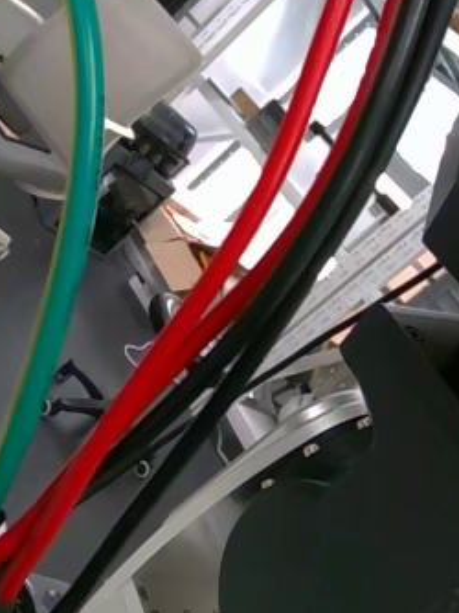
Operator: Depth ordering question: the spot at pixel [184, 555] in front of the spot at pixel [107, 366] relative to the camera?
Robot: Yep.
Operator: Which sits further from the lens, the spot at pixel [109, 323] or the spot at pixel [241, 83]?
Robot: The spot at pixel [241, 83].
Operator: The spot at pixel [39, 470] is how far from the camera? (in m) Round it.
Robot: 1.8 meters.
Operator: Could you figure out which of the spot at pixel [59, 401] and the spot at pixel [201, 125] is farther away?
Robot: The spot at pixel [201, 125].
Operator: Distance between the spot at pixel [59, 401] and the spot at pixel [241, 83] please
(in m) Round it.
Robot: 2.2 meters.
